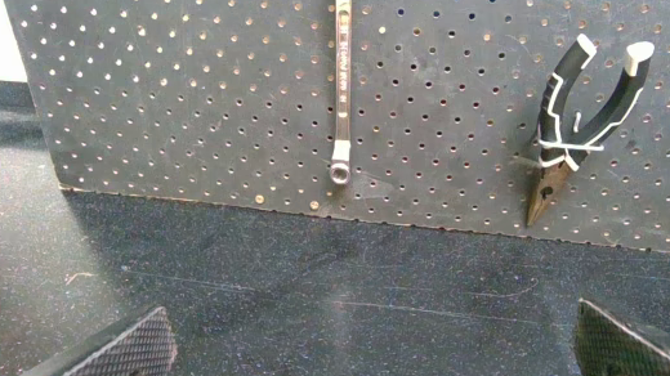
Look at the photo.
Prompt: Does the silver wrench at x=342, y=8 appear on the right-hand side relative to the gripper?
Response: No.

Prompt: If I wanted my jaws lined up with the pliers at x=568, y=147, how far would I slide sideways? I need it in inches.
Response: 5.3in right.

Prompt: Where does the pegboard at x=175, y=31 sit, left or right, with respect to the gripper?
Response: Left.

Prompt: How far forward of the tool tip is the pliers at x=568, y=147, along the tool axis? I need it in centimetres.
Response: ~21.6cm.

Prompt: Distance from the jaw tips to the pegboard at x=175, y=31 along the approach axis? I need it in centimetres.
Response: ~27.0cm.

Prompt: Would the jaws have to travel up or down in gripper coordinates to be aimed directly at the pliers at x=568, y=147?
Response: Down.

